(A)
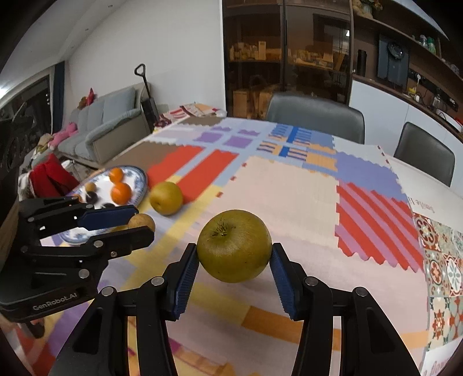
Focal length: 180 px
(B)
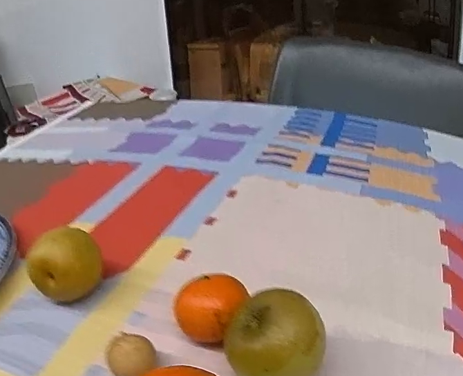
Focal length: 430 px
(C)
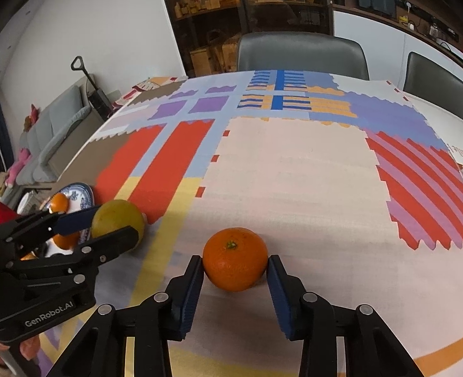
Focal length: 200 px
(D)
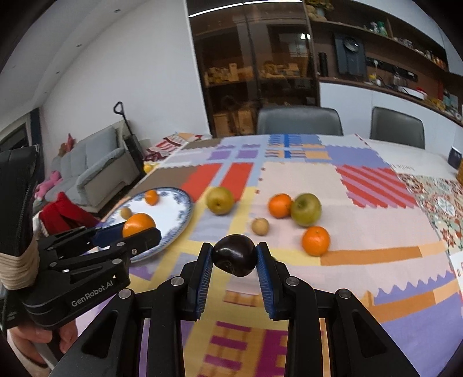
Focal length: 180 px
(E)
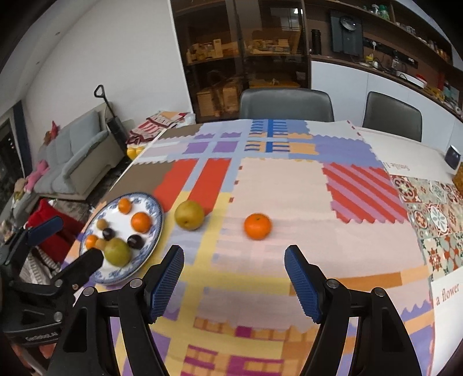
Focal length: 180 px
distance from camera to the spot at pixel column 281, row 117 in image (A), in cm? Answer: 57.9
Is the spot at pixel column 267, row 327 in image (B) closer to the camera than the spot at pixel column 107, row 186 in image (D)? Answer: yes
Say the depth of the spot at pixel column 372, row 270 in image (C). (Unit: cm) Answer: 11.2
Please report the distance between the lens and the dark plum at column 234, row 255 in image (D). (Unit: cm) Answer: 10.7
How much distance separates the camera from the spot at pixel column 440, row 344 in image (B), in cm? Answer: 22.4
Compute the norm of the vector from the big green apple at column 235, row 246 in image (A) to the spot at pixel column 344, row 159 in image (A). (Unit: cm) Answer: 41.8
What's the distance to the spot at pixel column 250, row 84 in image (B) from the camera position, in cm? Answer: 141.0
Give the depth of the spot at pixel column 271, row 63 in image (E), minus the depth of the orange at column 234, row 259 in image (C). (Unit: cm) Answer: 88.0
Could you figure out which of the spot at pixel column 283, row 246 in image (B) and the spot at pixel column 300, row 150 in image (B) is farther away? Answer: spot at pixel column 300, row 150 in image (B)
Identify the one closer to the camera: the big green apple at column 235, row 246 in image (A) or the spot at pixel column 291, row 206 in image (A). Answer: big green apple at column 235, row 246 in image (A)
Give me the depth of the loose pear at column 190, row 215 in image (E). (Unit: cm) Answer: 26.8
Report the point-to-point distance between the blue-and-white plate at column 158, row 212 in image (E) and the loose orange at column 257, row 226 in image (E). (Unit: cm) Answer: 19.0
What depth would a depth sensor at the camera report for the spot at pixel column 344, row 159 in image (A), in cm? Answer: 37.9
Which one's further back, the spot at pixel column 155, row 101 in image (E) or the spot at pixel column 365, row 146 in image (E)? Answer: spot at pixel column 155, row 101 in image (E)
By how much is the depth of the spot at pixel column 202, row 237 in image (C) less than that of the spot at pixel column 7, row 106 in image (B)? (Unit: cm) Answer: 169.7
